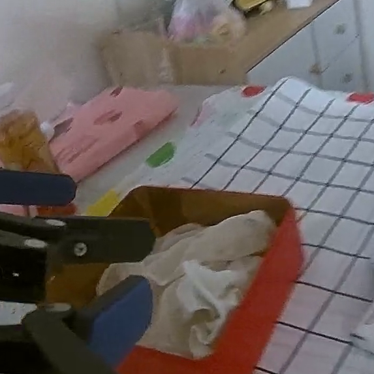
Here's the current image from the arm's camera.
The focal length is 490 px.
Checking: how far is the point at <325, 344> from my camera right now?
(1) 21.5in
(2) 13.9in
2
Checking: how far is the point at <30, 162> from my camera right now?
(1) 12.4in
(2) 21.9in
2
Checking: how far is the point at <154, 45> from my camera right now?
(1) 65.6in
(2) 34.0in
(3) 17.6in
2
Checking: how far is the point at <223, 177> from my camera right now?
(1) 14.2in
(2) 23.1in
2
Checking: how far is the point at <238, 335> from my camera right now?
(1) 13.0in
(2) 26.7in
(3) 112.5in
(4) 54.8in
1
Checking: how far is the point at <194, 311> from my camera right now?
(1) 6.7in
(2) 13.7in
2
